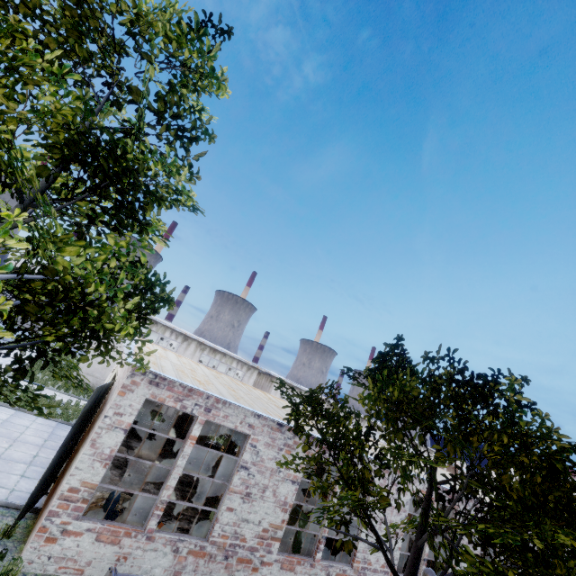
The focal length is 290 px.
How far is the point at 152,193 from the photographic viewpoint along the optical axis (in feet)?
12.5

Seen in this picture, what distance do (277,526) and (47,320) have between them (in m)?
9.94

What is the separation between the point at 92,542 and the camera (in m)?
7.39

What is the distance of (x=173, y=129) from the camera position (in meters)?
5.50

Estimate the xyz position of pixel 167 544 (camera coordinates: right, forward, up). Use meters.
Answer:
(-3.42, 8.20, -7.29)

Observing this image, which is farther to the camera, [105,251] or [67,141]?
[105,251]

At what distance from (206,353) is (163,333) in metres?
4.93

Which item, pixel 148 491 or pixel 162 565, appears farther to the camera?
pixel 148 491

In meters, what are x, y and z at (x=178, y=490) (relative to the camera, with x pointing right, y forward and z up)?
(-5.27, 13.88, -9.78)

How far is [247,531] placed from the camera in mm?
9352

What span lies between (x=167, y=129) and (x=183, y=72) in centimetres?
107

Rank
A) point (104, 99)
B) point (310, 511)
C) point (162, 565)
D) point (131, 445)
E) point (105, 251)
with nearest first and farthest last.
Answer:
point (105, 251), point (104, 99), point (162, 565), point (131, 445), point (310, 511)

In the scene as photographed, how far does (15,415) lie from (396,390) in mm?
18882

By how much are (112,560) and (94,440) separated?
3117mm

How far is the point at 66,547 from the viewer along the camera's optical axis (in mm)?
7133

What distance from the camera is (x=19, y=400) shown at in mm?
4340

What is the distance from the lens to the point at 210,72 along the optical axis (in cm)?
537

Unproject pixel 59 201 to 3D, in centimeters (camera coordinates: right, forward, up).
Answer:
(-374, 473, 143)

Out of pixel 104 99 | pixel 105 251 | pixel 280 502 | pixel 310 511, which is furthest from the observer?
pixel 310 511

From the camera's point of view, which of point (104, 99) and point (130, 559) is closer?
point (104, 99)

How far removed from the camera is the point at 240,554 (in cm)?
915

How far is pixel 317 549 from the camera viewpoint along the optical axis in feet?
34.6

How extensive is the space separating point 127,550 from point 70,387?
2046 cm
